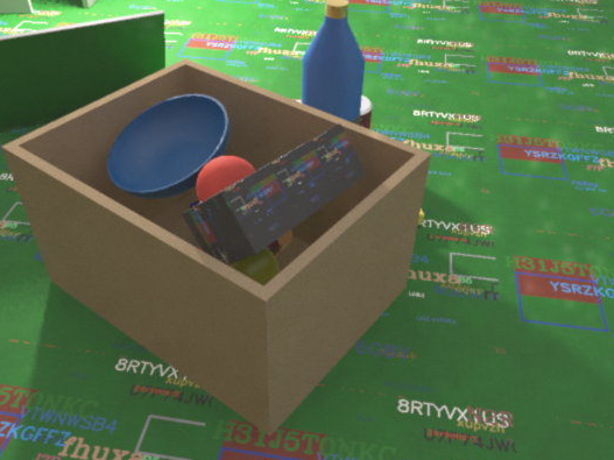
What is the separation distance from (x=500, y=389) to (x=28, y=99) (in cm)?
93.1

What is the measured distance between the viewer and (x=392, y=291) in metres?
0.817

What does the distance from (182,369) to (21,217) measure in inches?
16.68

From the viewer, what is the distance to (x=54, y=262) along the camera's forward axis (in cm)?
80.6

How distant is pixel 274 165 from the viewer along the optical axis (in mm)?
621

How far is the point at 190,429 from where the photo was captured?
67.7 cm

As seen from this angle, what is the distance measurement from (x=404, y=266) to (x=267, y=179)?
0.284m

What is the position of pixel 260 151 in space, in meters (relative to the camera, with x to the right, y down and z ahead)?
(-0.067, -0.111, 0.882)

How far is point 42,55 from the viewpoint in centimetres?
104.3

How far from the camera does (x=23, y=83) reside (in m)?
1.076

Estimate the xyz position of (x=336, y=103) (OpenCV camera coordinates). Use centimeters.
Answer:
(4.0, -17.7, 87.0)

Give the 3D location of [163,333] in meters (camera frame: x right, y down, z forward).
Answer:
(-0.167, 0.121, 0.706)

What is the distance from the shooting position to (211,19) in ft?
5.188

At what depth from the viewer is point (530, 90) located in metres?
1.320

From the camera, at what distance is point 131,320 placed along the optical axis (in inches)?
29.42
